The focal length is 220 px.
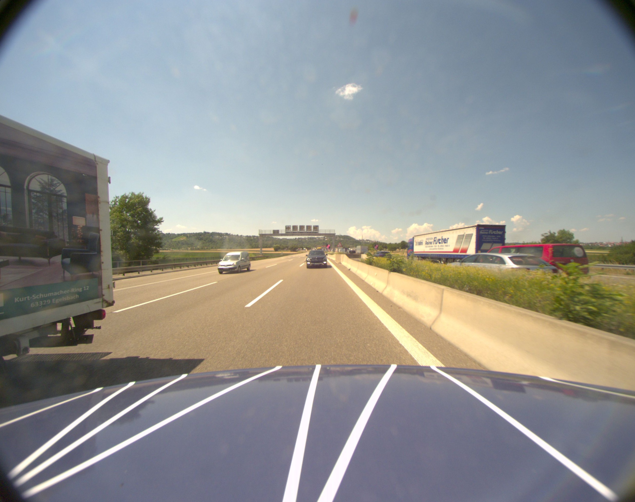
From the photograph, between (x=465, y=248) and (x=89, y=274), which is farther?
(x=465, y=248)

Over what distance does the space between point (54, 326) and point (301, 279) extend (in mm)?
11027

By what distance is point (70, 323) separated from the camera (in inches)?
112

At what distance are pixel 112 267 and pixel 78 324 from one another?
2.85 feet

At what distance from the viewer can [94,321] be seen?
10.4 ft

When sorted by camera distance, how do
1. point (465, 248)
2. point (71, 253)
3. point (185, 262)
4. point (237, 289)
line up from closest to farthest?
point (71, 253) < point (237, 289) < point (465, 248) < point (185, 262)

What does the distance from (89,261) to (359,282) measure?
9738 mm

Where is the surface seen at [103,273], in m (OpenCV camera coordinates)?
(-3.19, 0.29, 3.30)

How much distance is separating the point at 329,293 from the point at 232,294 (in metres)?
3.96

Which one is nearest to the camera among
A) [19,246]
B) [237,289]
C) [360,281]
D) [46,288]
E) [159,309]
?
[19,246]

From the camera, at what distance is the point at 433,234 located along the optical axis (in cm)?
2797

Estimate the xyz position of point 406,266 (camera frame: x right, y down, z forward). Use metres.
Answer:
(3.47, 0.51, 8.82)

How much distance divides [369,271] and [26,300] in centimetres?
1011

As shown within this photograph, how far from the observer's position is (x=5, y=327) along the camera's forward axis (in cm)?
229

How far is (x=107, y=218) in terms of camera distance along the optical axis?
11.1ft

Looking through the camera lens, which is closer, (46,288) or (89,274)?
(46,288)

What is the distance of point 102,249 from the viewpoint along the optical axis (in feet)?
10.9

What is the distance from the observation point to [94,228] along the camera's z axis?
3.20 m

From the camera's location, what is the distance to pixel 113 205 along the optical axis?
350 cm

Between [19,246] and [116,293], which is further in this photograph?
[116,293]

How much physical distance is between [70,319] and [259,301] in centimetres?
514

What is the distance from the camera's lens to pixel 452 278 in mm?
5381

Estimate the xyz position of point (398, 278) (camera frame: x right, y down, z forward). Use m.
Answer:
(2.35, 0.74, 6.54)
